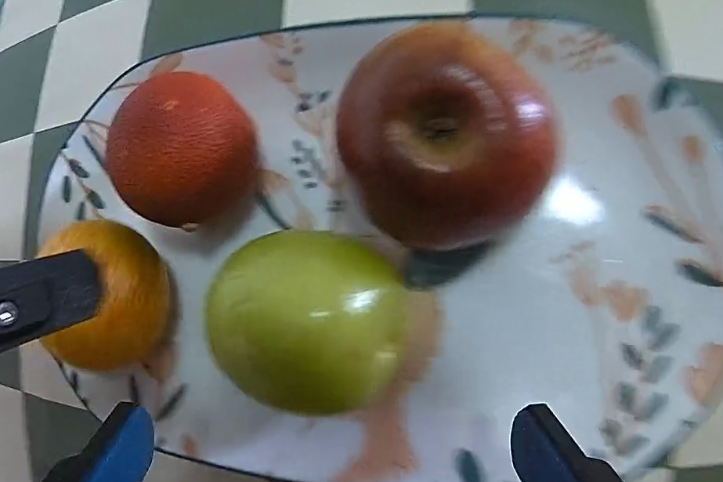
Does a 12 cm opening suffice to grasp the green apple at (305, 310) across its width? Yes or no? Yes.
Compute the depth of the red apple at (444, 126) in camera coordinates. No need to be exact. It's about 11 cm away.
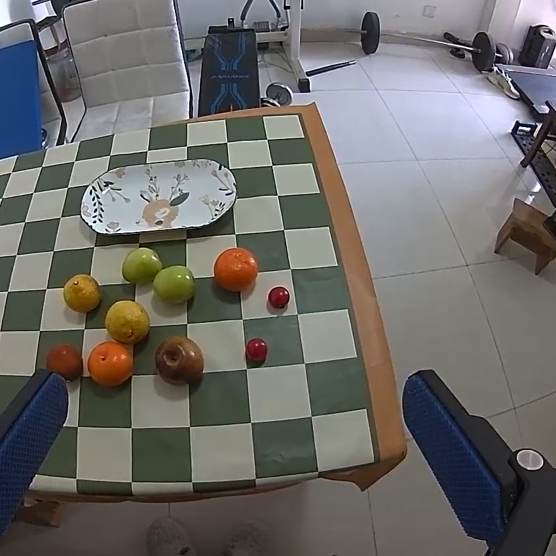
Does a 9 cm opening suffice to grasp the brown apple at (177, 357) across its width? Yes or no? Yes.
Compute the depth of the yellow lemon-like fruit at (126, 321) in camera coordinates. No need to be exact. It's about 52 cm away.
